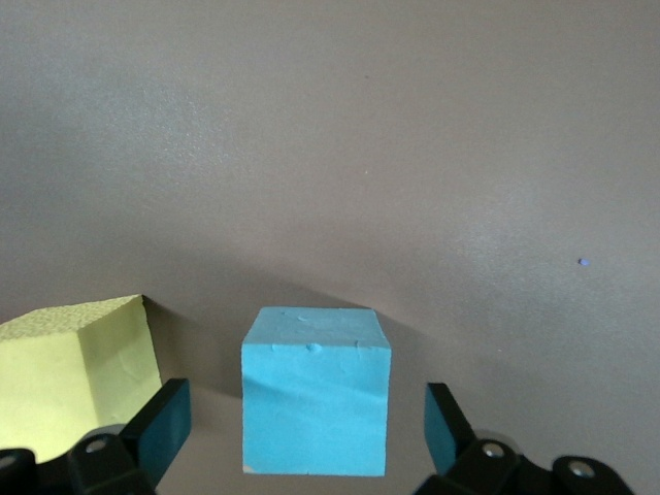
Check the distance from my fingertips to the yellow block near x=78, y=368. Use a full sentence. The separation between the fingertips and the yellow block near x=78, y=368 measures 3.7 in.
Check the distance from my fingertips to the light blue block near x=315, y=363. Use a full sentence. The separation between the fingertips and the light blue block near x=315, y=363 measures 0.7 in.
